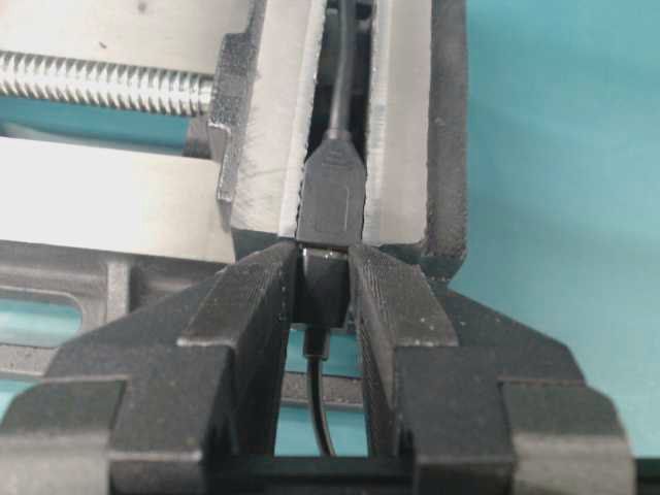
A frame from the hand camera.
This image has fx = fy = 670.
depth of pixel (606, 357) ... 25.9 centimetres.
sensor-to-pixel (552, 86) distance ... 29.3 centimetres.
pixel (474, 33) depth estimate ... 29.5 centimetres.
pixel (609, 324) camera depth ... 26.4 centimetres.
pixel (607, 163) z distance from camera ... 28.5 centimetres.
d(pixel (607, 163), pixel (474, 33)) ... 8.1 centimetres.
